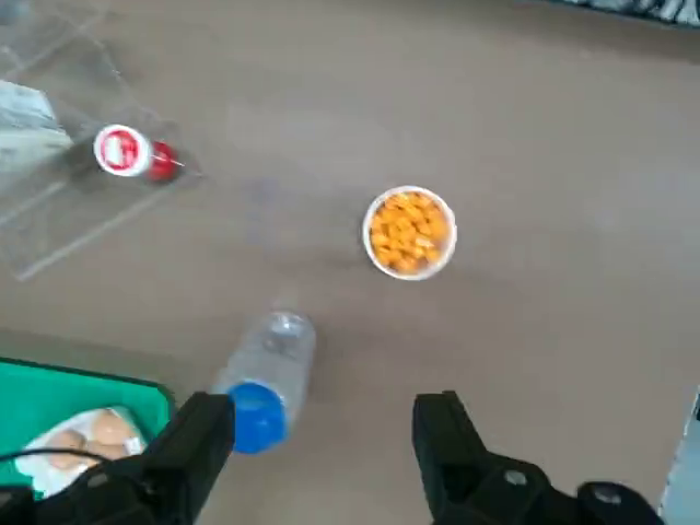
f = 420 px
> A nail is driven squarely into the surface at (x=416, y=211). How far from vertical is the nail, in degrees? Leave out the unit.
4
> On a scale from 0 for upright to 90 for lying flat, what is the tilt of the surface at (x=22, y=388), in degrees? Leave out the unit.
89
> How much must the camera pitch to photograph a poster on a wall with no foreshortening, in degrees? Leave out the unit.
82
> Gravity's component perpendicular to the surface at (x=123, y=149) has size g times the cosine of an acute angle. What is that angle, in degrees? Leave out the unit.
2
